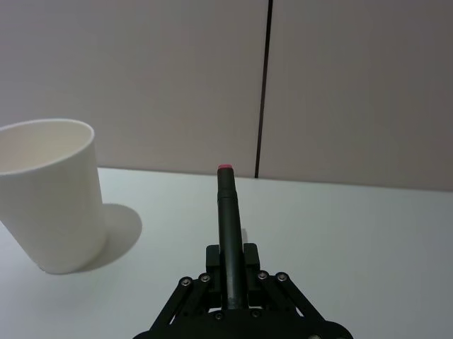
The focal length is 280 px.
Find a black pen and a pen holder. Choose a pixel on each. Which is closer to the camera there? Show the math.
Black pen: pixel (226, 212), depth ≈ 17.5 cm
Pen holder: pixel (49, 205), depth ≈ 21.2 cm
Comparison: 17.5 < 21.2
Closer to the camera: black pen
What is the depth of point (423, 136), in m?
0.314
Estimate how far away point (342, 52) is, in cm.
27.8
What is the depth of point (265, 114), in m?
0.323
